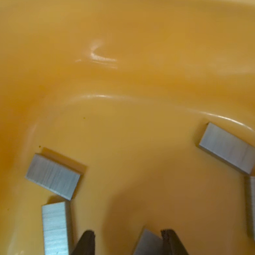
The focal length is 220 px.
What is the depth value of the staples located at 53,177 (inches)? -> 4.3 inches
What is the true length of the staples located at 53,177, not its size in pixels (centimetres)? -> 2.6 centimetres
